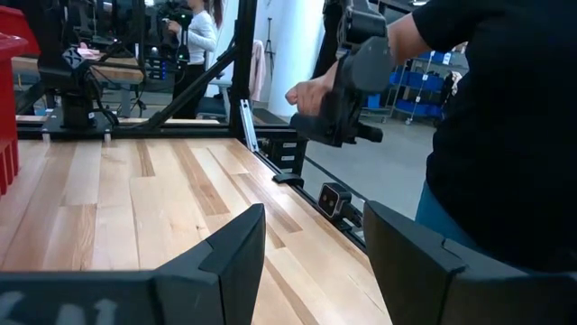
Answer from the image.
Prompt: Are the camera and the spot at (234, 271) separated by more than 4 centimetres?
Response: yes

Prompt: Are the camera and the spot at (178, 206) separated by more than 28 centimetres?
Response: yes

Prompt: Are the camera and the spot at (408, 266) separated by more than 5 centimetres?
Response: yes

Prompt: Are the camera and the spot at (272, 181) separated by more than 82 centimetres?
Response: no

